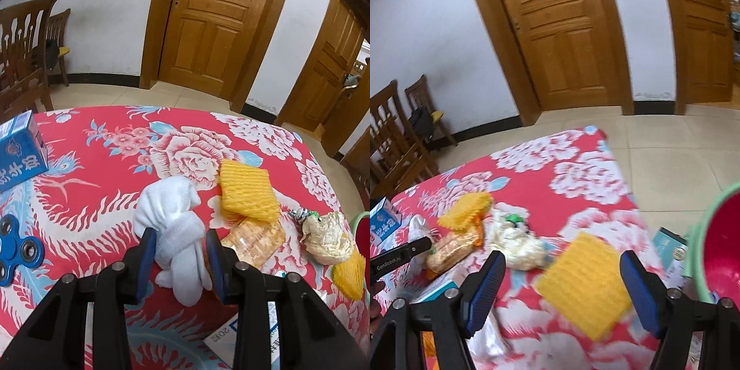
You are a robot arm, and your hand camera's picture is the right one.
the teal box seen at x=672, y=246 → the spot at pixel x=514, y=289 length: 41.3 cm
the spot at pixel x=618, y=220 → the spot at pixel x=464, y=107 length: 201.8 cm
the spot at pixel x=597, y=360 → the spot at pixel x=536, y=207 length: 19.5 cm
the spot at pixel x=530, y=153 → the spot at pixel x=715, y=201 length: 31.5 cm
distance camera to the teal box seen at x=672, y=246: 42.1 cm
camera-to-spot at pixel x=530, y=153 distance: 36.3 cm
